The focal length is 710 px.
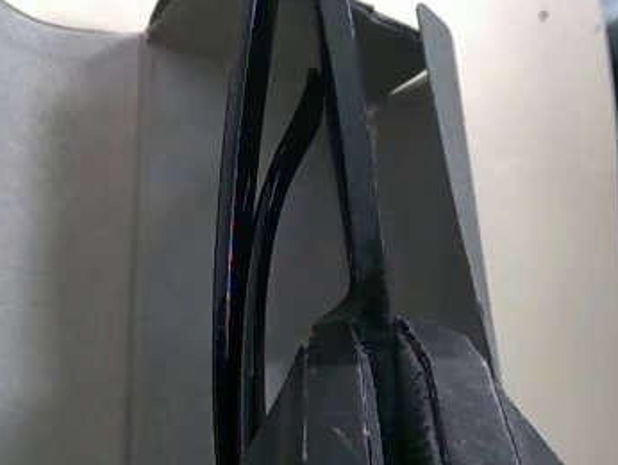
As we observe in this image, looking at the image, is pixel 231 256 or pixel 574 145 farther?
pixel 574 145

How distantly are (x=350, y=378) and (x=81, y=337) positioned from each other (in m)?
0.06

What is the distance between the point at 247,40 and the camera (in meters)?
0.11

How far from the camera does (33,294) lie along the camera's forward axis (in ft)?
0.37

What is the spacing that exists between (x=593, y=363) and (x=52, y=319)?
12.4 cm

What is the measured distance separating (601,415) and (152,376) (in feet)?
0.35

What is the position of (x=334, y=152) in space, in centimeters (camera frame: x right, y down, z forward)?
(0.3, -1.1, 9.5)

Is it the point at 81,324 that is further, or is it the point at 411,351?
the point at 81,324

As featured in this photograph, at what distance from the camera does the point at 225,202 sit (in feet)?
0.36

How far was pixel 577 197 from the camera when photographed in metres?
0.18

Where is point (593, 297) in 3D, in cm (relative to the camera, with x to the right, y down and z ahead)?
(7.0, 1.6, 17.2)

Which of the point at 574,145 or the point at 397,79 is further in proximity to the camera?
the point at 574,145

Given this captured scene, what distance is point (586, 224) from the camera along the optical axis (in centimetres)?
17.8

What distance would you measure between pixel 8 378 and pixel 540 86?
5.79 inches

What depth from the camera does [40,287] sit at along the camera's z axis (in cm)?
11.4

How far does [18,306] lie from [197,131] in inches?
1.83

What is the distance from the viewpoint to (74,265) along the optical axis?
117mm

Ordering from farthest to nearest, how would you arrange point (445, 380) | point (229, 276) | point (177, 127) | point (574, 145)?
point (574, 145) > point (177, 127) > point (229, 276) > point (445, 380)

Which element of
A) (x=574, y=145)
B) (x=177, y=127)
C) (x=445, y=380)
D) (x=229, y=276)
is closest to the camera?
(x=445, y=380)

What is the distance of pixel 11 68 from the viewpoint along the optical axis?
12.4 cm

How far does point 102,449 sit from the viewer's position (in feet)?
0.36

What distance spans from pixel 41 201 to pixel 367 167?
2.34 inches

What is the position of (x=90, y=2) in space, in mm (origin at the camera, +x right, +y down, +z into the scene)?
(-42, -44, 134)
